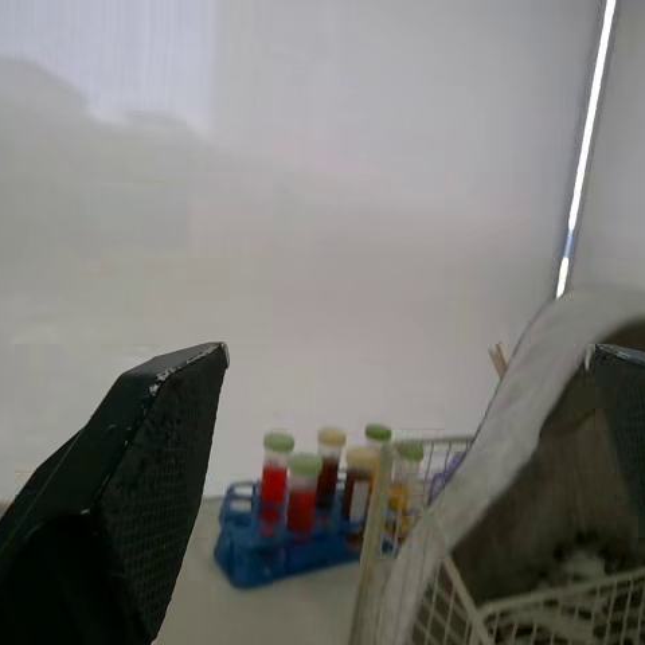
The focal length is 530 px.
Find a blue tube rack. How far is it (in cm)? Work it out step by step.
Pixel: (258, 554)
Edges: (219, 534), (347, 536)
Size in pixels = √((347 − 219)² + (536 − 534)²) = 128 px
Actual size ≈ 14.1 cm
Distance from the camera = focal length × actual size / size in pixels = 530 × 14.1 / 128 = 58.4 cm
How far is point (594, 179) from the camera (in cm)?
101.2
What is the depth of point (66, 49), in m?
0.625
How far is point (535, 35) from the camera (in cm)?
91.6
